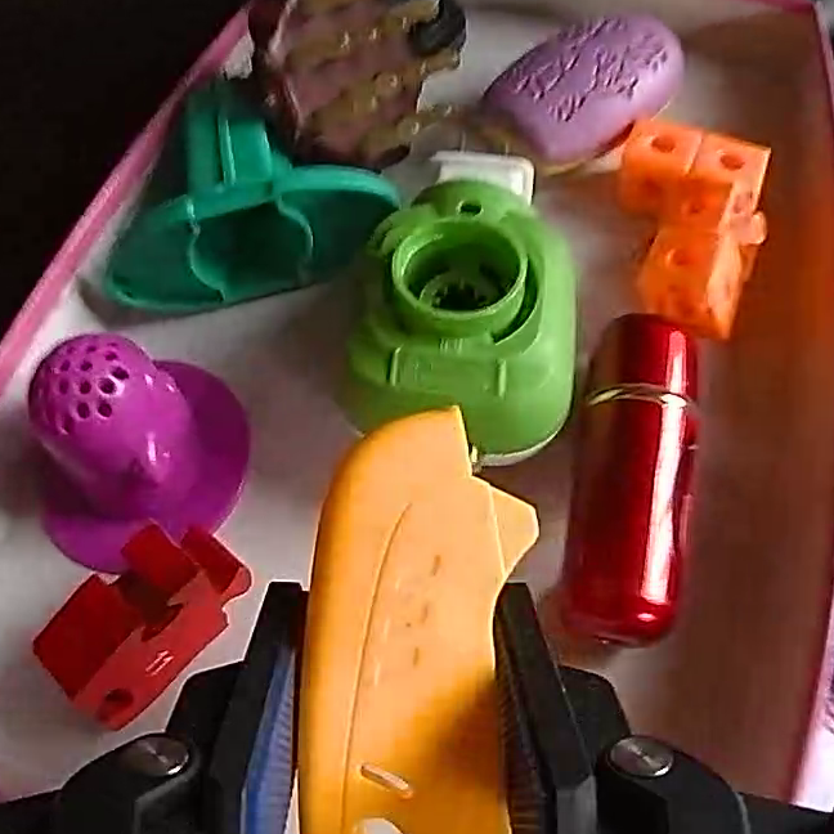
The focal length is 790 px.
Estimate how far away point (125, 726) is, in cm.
15.2
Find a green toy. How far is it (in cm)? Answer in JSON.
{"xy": [466, 322], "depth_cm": 15.1}
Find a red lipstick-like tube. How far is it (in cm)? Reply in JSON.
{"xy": [639, 420], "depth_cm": 15.7}
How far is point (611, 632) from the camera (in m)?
0.145
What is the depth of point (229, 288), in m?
0.203
